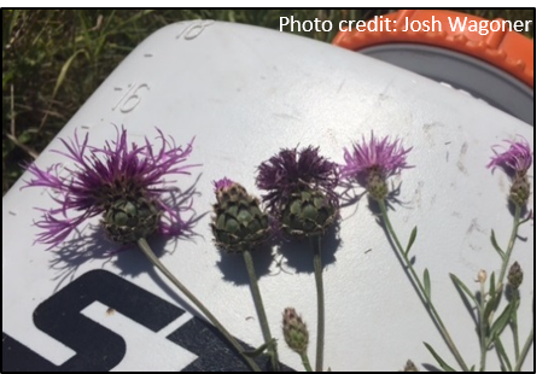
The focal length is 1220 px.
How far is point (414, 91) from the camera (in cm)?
42.3
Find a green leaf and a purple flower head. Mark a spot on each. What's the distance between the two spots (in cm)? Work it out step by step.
Green leaf: pixel (501, 322), depth ≈ 36.5 cm
Purple flower head: pixel (110, 183), depth ≈ 38.0 cm
Gap across the image ≈ 12.6 cm
Depth gap = 38.0 − 36.5 = 1.5 cm
Straight-line distance = √(gap across the image² + depth gap²) = √(12.6² + 1.5²) = 12.7 cm
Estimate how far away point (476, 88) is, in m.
0.465
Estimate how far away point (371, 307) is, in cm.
37.5
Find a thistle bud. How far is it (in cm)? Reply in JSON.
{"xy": [238, 218], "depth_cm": 36.6}
